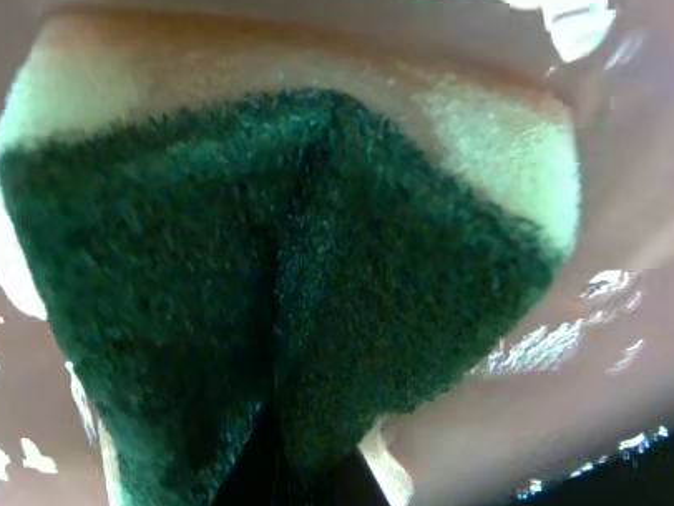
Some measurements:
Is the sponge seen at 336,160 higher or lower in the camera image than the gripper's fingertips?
higher
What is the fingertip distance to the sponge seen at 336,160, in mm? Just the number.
52
